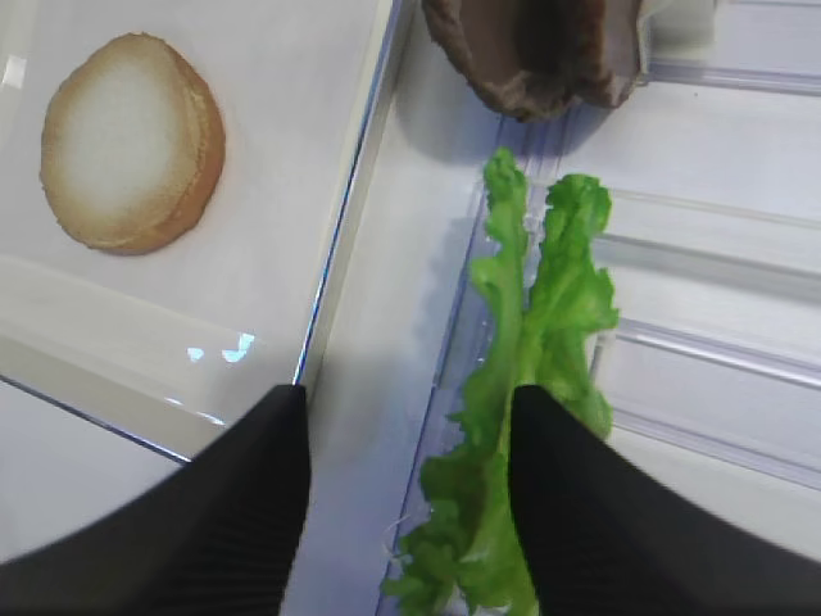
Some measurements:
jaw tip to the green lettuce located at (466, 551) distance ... 4.0 cm
